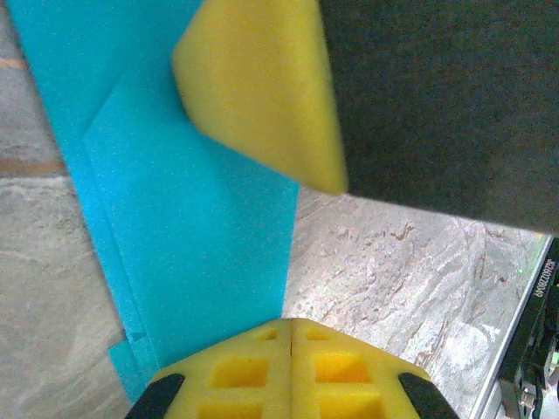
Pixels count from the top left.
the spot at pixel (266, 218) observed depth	8.6 centimeters
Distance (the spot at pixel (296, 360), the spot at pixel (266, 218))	3.4 centimeters
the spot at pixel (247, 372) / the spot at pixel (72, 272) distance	3.9 centimeters
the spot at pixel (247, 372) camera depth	7.1 centimeters
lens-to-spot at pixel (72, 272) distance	6.1 centimeters
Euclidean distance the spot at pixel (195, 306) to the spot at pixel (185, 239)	1.5 centimeters
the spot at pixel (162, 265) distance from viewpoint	7.0 centimeters
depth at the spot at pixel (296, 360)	6.7 centimeters
